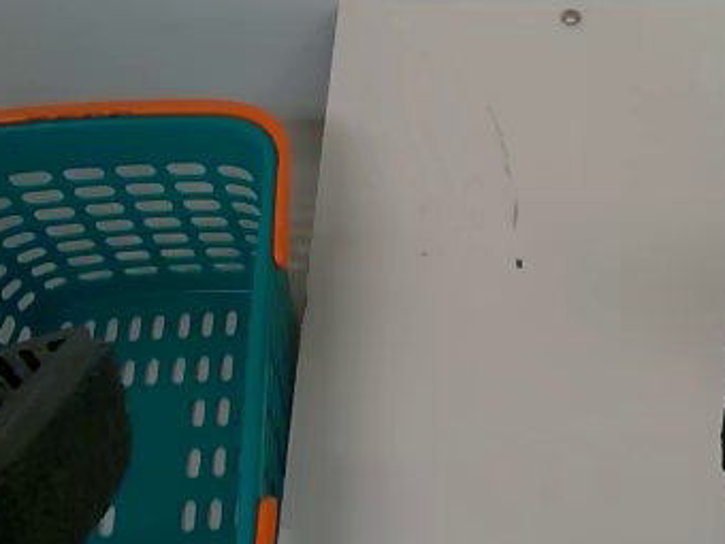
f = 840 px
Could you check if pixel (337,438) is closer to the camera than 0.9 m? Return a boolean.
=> True
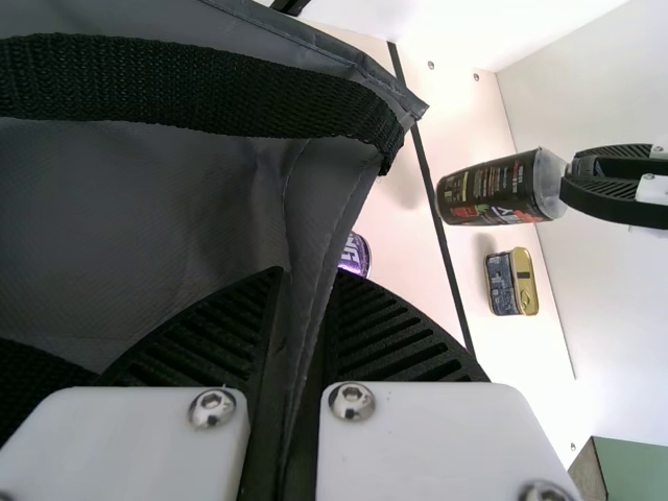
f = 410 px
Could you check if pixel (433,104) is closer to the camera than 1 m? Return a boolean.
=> True
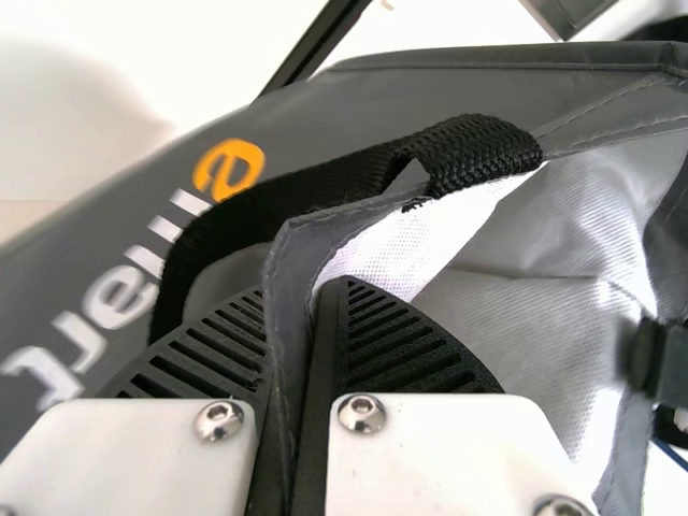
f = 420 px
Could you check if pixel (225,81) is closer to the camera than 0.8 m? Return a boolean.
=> True
